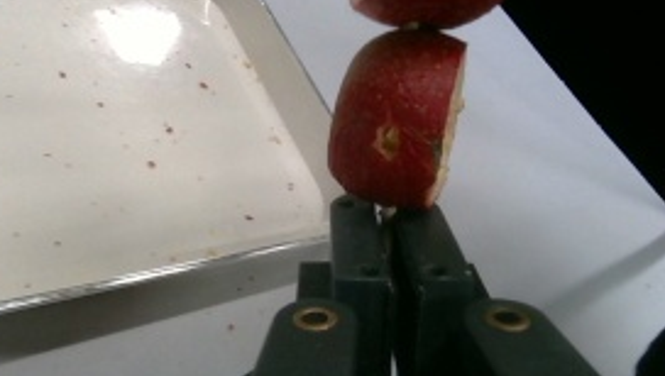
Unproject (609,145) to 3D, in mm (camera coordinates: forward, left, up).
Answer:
(432, -224, 34)

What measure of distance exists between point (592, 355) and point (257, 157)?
0.574 ft

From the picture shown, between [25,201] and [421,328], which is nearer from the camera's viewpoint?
[421,328]

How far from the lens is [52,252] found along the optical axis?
131 millimetres

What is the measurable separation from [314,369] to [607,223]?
0.327 m

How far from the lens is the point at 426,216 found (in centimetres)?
9.6

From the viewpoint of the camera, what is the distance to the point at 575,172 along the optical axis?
0.357 metres

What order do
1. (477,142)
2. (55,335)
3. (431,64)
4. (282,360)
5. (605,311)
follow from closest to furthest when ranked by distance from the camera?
(282,360) < (431,64) < (55,335) < (605,311) < (477,142)

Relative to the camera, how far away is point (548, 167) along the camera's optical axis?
1.108 ft

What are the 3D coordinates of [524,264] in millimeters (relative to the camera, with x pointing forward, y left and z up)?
(252, -91, -37)

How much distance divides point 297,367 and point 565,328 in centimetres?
21.3

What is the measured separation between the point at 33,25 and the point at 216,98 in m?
0.063

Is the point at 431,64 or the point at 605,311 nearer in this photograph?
the point at 431,64

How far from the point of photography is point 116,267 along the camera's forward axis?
0.138 metres

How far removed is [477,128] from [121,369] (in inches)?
9.67

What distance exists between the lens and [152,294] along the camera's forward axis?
0.141 metres

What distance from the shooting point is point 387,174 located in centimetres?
9.1

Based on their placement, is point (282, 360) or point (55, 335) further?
point (55, 335)

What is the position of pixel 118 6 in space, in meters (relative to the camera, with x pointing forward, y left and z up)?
(0.199, 0.080, 0.068)

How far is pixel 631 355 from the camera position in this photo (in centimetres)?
25.6

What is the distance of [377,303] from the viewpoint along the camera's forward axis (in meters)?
0.078

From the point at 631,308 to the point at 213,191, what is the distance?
0.238 metres

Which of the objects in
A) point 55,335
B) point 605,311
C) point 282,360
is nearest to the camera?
point 282,360
